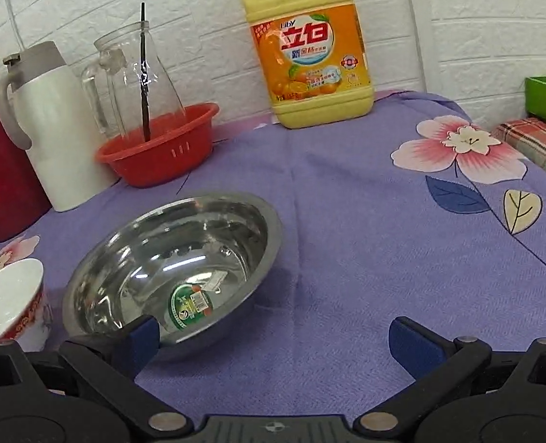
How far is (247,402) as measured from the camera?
6.27 inches

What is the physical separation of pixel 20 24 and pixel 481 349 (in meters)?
0.757

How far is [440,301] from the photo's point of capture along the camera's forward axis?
0.176 m

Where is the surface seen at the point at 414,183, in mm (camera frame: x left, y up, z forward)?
(-116, 32, 280)

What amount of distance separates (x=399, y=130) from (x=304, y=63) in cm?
15.1

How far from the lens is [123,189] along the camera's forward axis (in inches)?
18.80

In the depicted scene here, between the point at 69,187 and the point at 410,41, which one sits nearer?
the point at 69,187

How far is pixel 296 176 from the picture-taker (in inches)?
13.90

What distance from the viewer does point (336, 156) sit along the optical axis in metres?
0.368

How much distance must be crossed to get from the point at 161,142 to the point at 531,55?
0.670 meters

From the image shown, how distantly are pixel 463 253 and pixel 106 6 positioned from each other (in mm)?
608

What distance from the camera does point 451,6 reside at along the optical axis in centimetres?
47.5

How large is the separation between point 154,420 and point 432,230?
215 millimetres

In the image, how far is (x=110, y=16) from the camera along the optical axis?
482mm

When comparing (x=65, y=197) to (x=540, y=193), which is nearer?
(x=540, y=193)

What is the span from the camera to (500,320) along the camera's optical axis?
0.499 feet

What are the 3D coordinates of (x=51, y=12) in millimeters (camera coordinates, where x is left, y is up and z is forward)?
(386, 368, 463)

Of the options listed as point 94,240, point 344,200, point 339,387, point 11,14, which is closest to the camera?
point 339,387

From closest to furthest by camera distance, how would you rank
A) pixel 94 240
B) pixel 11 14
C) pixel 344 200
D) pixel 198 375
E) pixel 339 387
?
pixel 339 387
pixel 198 375
pixel 344 200
pixel 94 240
pixel 11 14

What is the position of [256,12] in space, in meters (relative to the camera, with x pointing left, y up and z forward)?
(0.022, 0.270, 0.410)

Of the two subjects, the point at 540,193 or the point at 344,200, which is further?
the point at 344,200

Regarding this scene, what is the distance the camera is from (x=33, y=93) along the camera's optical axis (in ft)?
1.318

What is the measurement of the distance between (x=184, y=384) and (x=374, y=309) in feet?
0.367
